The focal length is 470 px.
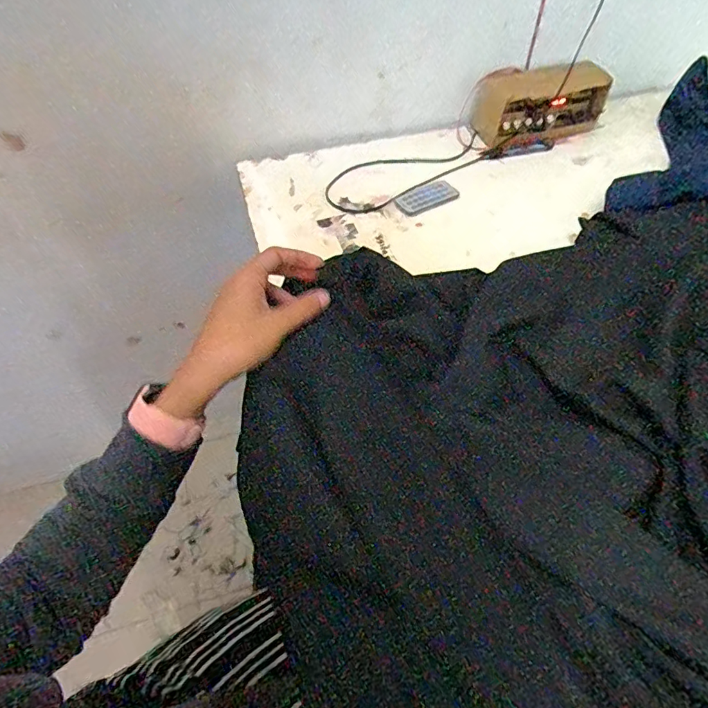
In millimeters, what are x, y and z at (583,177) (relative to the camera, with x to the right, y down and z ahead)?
(325, -250, 666)

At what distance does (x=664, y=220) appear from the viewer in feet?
1.594

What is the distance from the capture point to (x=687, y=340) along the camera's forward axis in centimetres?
39.9

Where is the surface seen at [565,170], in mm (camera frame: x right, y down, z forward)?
(303, -262, 672)

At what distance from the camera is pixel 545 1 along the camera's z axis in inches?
25.50

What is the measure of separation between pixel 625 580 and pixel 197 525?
3.207 ft

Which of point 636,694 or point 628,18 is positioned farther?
point 628,18

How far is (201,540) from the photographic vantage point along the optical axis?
109.3cm

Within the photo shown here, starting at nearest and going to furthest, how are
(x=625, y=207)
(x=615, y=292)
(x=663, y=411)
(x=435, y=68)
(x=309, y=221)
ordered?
(x=663, y=411) < (x=615, y=292) < (x=625, y=207) < (x=309, y=221) < (x=435, y=68)

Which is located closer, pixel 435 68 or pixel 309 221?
pixel 309 221

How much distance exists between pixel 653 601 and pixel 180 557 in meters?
0.993

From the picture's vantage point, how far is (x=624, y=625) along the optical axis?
34.6cm

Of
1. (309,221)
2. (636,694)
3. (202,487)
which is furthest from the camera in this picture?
(202,487)

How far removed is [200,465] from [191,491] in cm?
6.5

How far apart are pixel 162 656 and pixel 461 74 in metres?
0.817

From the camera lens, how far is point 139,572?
1041mm

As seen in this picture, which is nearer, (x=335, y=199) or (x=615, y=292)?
(x=615, y=292)

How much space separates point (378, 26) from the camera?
62.1 cm

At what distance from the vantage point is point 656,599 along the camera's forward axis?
0.340m

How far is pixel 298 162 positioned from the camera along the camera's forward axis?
691 mm

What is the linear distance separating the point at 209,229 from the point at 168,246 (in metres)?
0.073

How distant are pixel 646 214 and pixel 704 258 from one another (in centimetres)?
9.7

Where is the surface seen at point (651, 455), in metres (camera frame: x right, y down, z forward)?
(0.235, 0.081, 0.372)
